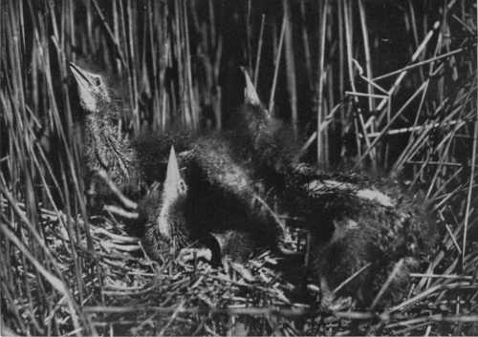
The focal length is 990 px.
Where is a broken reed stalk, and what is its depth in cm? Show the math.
Location: (276, 66)
Endpoints: (270, 113), (285, 13)
Span in the image = √((285 − 270)² + (113 − 13)²) = 101 px
Actual span ≈ 12.0 cm
Distance = focal length × actual span ÷ span in the image = 990 × 12.0 ÷ 101 = 117.6 cm
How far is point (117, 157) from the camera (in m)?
1.146
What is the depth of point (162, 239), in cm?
107.9
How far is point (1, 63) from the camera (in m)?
0.977
